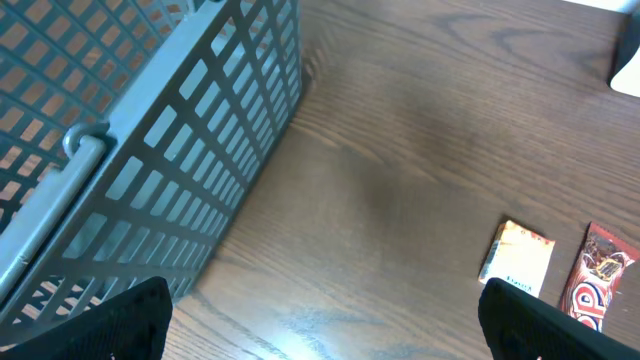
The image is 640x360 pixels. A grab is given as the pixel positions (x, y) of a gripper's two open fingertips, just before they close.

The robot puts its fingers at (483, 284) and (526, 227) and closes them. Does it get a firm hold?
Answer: Yes

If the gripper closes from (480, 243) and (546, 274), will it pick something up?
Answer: Yes

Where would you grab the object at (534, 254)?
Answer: [[508, 297], [530, 224]]

